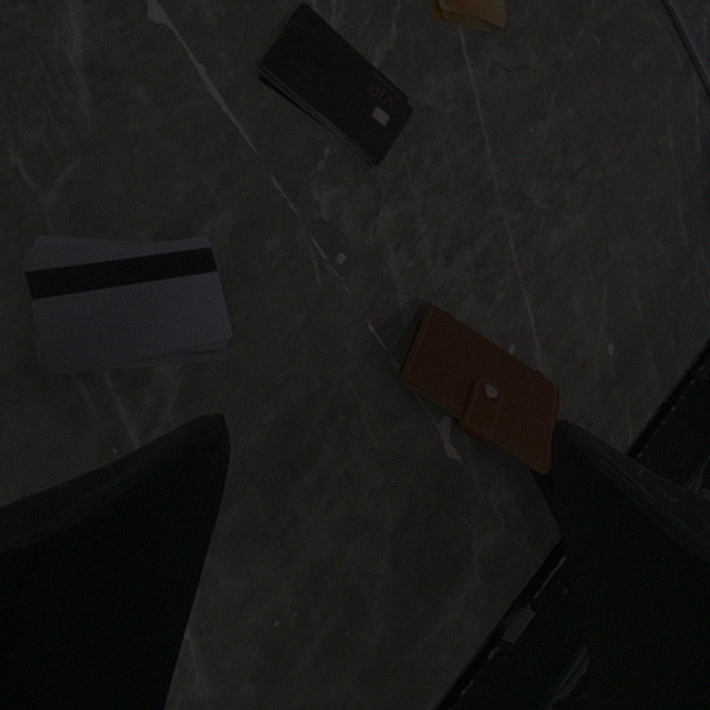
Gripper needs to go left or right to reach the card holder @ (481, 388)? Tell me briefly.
From the hand's current position, the card holder @ (481, 388) is to the right.
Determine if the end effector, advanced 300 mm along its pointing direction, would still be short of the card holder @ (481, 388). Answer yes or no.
No
